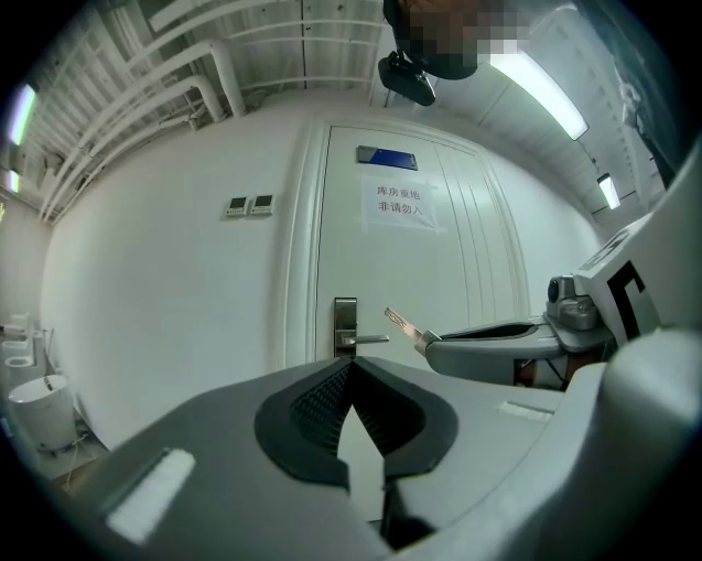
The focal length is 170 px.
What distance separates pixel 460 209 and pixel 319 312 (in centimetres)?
73.1

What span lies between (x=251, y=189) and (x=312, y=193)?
0.252m

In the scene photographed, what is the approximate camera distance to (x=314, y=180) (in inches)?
22.60

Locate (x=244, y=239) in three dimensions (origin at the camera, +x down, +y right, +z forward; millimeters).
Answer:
(-143, -375, 516)

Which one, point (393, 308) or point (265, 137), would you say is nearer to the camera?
point (393, 308)

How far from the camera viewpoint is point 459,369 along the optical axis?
0.099m

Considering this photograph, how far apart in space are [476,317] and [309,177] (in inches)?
33.50

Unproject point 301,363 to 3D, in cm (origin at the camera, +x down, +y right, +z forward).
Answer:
(25.3, -15.1, 46.7)

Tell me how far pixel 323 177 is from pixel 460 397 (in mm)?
722

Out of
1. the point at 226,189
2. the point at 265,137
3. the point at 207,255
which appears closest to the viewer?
the point at 207,255

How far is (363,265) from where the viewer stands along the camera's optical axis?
1.802 feet

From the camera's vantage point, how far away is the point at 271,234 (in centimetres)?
52.8

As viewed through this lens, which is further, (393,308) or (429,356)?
(393,308)

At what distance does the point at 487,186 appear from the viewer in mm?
688

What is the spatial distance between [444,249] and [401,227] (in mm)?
191

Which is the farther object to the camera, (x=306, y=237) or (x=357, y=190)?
(x=357, y=190)

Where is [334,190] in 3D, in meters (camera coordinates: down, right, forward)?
(-0.347, -0.063, 0.587)

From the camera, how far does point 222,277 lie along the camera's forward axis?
0.488m

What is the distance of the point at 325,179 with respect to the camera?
0.593 meters

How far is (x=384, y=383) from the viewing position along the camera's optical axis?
67mm

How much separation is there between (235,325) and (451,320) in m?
0.745

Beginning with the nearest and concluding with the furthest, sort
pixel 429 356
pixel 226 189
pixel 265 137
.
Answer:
pixel 429 356 < pixel 226 189 < pixel 265 137

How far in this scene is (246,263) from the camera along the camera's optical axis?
1.652 ft
